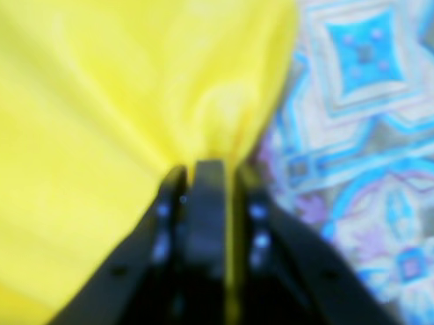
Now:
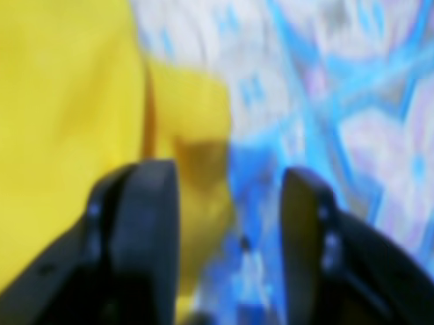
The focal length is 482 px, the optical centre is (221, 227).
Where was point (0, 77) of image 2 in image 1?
out of view
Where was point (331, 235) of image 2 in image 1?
on the gripper
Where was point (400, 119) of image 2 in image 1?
out of view
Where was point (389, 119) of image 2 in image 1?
out of view
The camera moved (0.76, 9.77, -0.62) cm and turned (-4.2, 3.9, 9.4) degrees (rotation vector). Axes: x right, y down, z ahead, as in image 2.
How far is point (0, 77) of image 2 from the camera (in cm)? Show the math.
Same point in image 1: out of view, so can't triangulate
Depth ≈ 16.1 cm
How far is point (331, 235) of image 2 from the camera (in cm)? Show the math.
Same point in image 1: it moves with the camera, so can't triangulate
Depth ≈ 8.7 cm
